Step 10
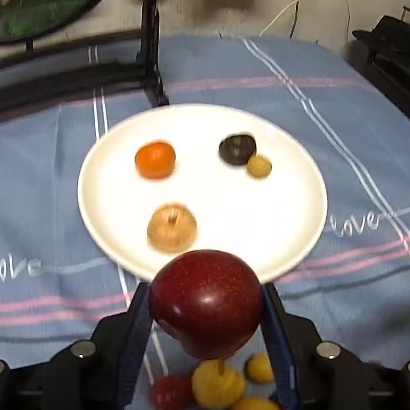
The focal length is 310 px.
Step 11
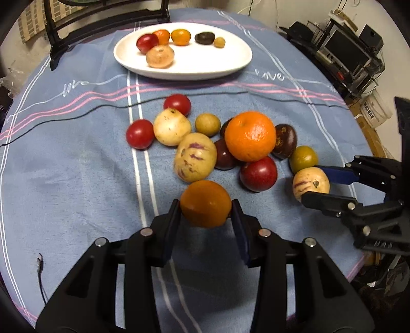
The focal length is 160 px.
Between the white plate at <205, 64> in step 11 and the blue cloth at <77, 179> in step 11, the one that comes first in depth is the blue cloth.
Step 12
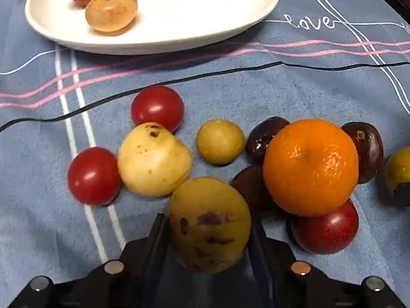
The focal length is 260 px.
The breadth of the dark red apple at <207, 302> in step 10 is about four centimetres.
